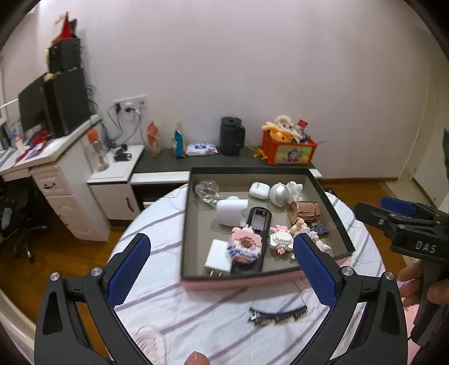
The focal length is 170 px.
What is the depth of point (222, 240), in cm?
29.2
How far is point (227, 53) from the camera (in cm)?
80.0
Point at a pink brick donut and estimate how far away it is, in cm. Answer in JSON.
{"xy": [246, 247], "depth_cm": 24.2}
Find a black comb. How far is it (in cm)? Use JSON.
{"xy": [277, 316], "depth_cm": 18.4}
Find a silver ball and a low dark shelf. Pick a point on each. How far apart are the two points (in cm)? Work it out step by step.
Silver ball: at (277, 194), depth ≈ 33.6 cm
Low dark shelf: at (224, 161), depth ≈ 104.7 cm
Gap in the image plane ≈ 18.1 cm
Depth gap = 104.7 − 33.6 = 71.1 cm
Total distance = √(gap in the image plane² + depth gap²) = √(18.1² + 71.1²) = 73.4 cm
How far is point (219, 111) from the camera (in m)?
1.038
